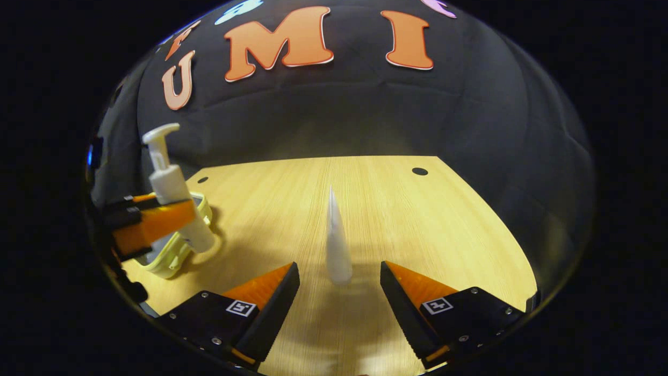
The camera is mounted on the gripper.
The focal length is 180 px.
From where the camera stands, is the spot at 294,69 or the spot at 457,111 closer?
the spot at 294,69
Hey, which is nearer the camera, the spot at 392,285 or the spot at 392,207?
the spot at 392,285
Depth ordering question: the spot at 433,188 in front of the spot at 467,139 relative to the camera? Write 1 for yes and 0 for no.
1
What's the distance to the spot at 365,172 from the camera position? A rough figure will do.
512 mm
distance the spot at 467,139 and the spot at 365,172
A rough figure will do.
446 mm
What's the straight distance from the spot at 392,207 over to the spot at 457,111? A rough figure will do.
501 mm
